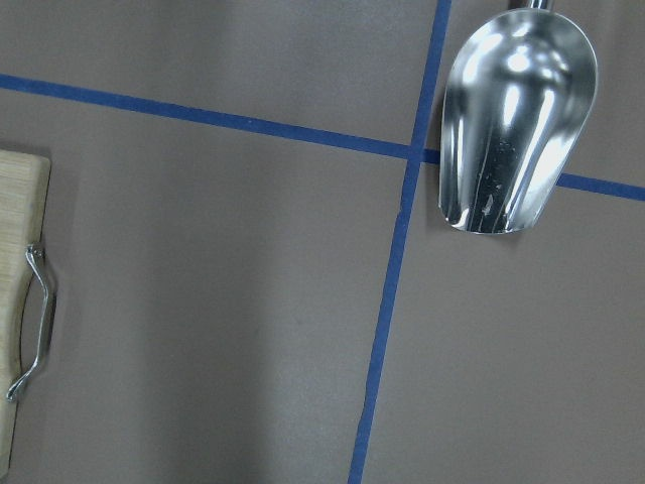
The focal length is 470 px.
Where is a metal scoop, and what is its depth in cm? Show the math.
Pixel: (515, 122)
Opposite edges: (446, 87), (571, 149)
Size in pixels = √((571 − 446)² + (149 − 87)²) = 140 px
True size ≈ 9.4 cm
Depth = focal length × true size ÷ size in pixels = 470 × 9.4 ÷ 140 = 31.6 cm
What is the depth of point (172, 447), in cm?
35.2
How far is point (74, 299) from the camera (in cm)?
34.4
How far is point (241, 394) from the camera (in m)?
0.350
